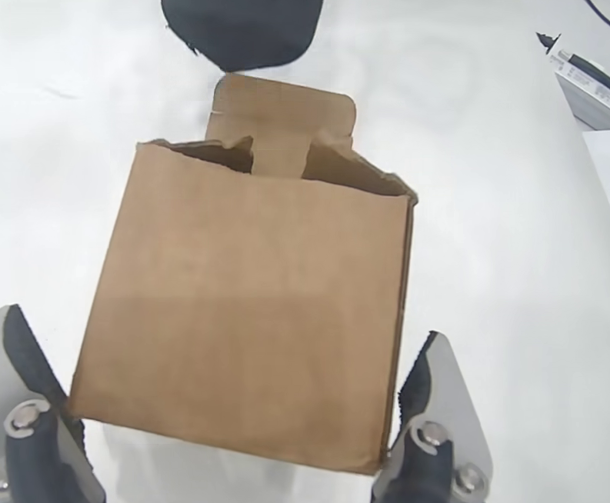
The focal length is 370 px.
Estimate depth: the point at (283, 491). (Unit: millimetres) 144 millimetres.
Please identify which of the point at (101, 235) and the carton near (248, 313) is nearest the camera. It looks like the carton near (248, 313) is nearer.
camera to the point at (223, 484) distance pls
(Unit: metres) About 0.141 metres from the camera.
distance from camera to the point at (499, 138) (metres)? I'd estimate 0.244 metres.
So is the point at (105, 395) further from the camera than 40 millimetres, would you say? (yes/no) yes
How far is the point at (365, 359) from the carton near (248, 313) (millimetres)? Somewhere around 32 millimetres.
